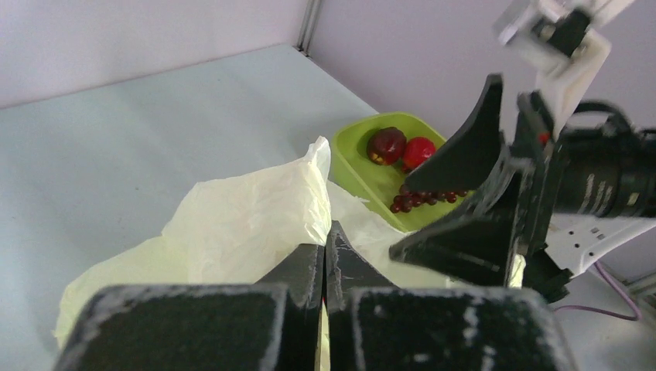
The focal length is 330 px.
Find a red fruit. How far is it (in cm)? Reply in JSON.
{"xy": [386, 146], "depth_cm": 68.7}
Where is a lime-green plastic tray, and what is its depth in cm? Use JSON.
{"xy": [379, 182], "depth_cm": 69.1}
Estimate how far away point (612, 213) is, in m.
0.20
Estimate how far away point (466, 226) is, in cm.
20.4
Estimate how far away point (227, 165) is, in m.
0.60
